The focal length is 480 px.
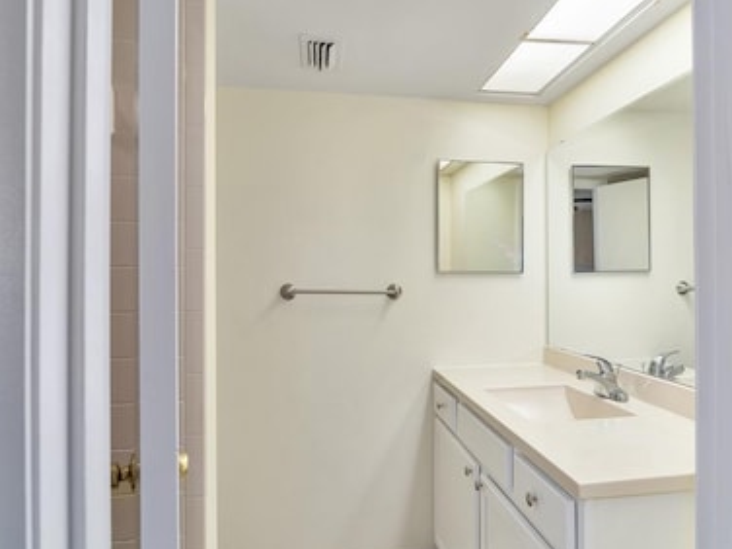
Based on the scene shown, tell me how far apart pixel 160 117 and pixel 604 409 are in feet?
5.33

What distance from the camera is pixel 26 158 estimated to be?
1.24ft

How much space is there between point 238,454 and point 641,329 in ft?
5.54

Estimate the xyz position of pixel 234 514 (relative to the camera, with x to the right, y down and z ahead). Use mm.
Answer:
(-547, 1033, 2086)

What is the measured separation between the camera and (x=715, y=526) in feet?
1.60

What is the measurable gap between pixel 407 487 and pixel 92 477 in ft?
6.37

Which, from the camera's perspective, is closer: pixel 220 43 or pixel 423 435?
pixel 220 43

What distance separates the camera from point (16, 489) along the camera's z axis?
368mm

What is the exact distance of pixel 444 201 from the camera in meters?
2.19

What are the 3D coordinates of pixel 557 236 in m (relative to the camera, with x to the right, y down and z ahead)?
(0.89, -0.17, 2.14)

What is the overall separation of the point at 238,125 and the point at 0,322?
1.88 m

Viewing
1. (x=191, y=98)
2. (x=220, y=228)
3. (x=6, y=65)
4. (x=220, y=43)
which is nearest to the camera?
(x=6, y=65)

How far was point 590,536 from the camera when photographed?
38.1 inches

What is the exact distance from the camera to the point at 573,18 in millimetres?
1537

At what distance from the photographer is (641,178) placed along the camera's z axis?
5.44ft

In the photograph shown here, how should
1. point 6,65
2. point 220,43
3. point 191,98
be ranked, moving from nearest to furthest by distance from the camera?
point 6,65, point 191,98, point 220,43

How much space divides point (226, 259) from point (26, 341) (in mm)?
1752

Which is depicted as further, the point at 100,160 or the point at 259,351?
the point at 259,351

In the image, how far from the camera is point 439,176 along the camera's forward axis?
2.19 m

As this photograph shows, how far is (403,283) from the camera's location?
7.11ft

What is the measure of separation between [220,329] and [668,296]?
1713 mm

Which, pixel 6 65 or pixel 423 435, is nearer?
pixel 6 65

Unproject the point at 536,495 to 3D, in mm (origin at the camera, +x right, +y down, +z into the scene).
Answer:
(433, 555, 1157)
